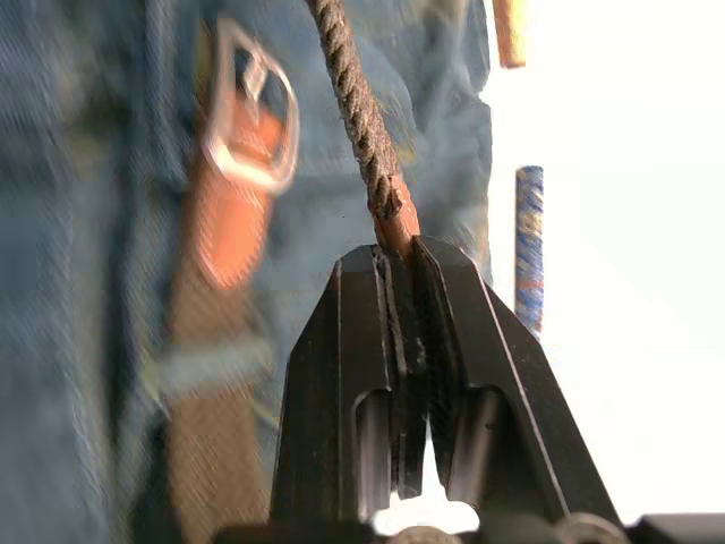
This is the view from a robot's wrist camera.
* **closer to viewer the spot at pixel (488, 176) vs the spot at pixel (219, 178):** the spot at pixel (219, 178)
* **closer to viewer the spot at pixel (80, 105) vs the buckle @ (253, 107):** the spot at pixel (80, 105)
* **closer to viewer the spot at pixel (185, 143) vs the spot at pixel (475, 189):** the spot at pixel (185, 143)
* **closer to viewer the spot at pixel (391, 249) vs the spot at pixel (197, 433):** the spot at pixel (391, 249)
